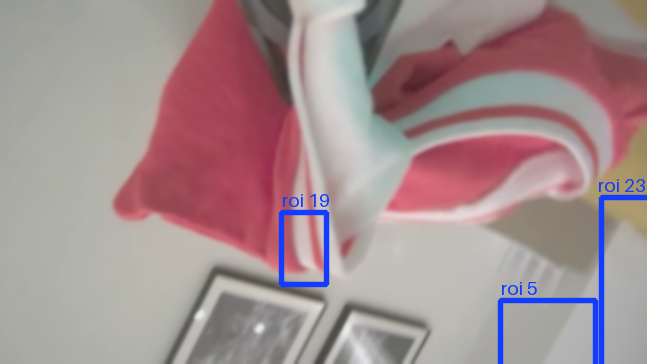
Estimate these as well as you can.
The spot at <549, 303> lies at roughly one hundred sixty centimetres from the camera.
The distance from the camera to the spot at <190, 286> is one hundred fifteen centimetres.
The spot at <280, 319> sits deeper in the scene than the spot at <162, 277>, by nineteen centimetres.
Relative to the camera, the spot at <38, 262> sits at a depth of ninety-nine centimetres.
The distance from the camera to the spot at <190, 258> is one hundred twelve centimetres.
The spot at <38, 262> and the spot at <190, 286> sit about thirty-seven centimetres from each other.
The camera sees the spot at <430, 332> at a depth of one hundred fifty-five centimetres.
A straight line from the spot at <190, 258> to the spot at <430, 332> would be ninety-four centimetres long.
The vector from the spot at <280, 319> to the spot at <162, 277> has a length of thirty-nine centimetres.
